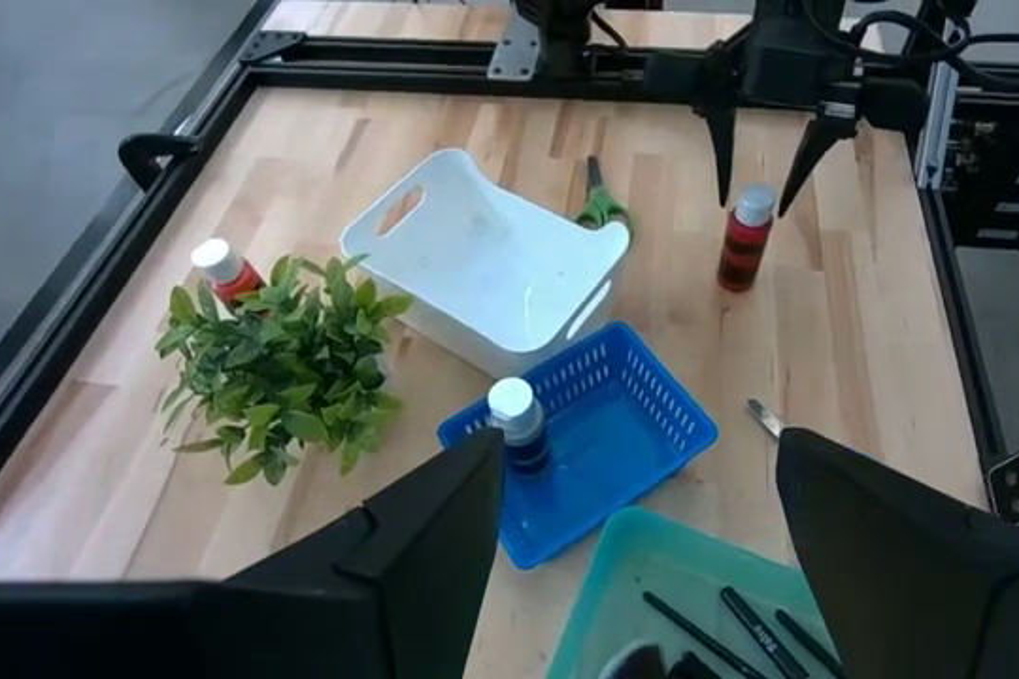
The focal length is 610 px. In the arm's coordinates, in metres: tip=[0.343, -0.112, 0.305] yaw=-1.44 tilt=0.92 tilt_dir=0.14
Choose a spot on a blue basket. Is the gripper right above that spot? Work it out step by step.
Blue basket: pixel (638, 408)
Spot straight below the gripper: (616, 655)
Offset right in the picture ≈ 0.020 m
Offset up in the picture ≈ 0.171 m
Picture right, in the arm's axes = (cos(yaw), sin(yaw)) = (cos(-1.44), sin(-1.44)) = (0.130, -0.991)
Picture up, in the arm's axes = (-sin(yaw), cos(yaw)) = (0.991, 0.130)
Move = offset right × picture right + offset up × picture up = 0.020 × (0.130, -0.991) + 0.171 × (0.991, 0.130) = (0.172, 0.002) m
New position = tip + move = (0.343, -0.112) + (0.172, 0.002) = (0.515, -0.110) m
Distance to move = √(0.172² + 0.002²) = 0.172 m
Lined up (within 0.02 m)? 0.172 ≥ 0.02, so no
